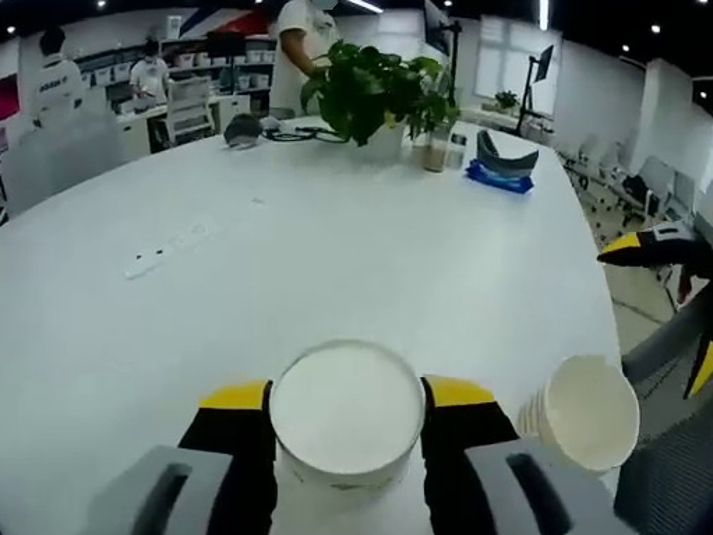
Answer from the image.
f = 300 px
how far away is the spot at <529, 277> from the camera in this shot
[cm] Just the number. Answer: 36.9
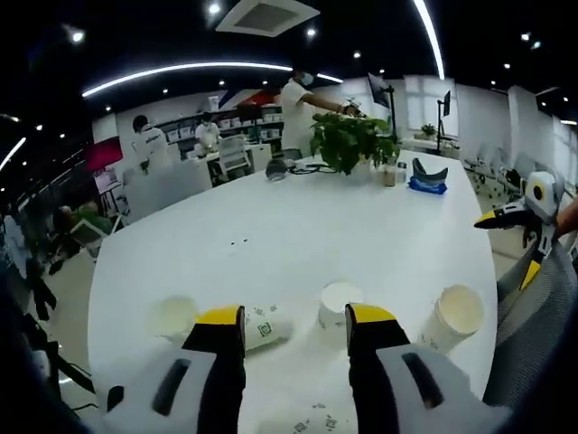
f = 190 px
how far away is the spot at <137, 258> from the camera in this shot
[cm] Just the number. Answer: 43.9
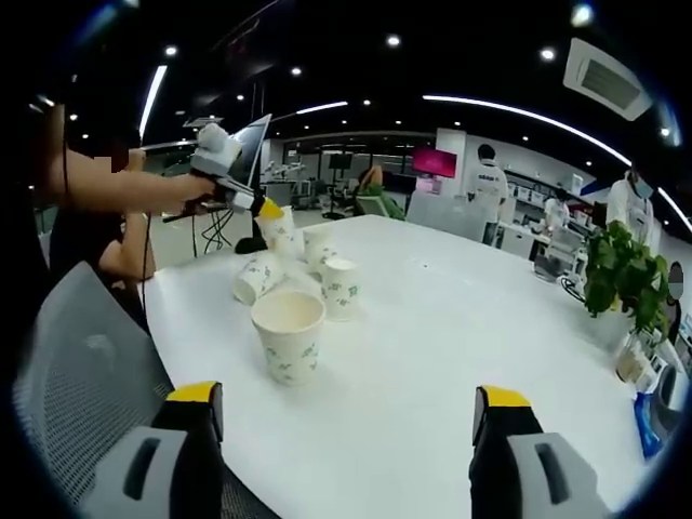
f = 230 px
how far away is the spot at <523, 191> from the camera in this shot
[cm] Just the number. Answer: 339.0
